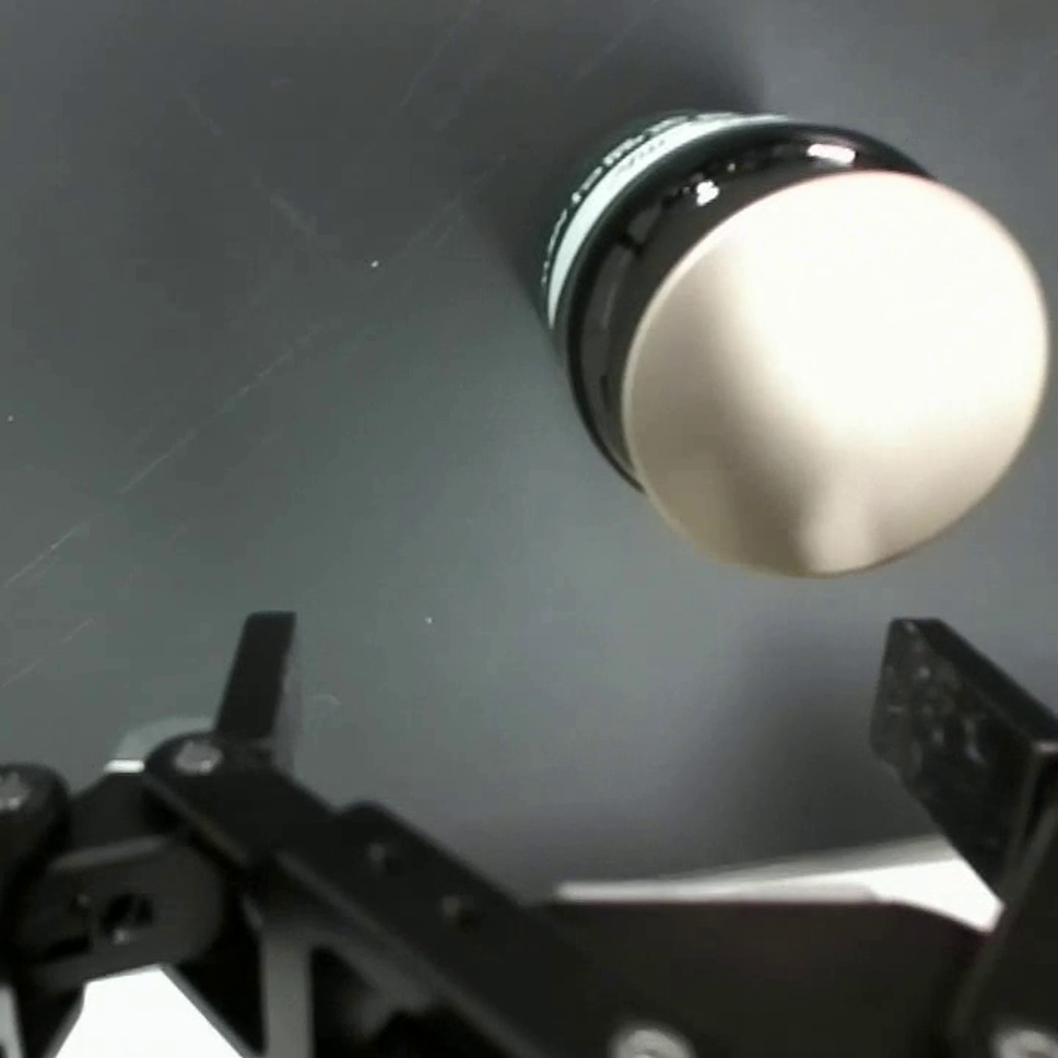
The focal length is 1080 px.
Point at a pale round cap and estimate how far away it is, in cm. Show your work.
Location: (835, 372)
Edges: (723, 224), (949, 525)
Apparent span = √((949 - 723)² + (525 - 224)²) = 376 px
Real span ≈ 5.1 cm
Depth = focal length · real span / apparent span = 1080 · 5.1 / 376 = 14.6 cm
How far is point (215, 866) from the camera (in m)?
0.104
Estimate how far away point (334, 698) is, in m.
0.300
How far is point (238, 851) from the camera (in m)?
0.097
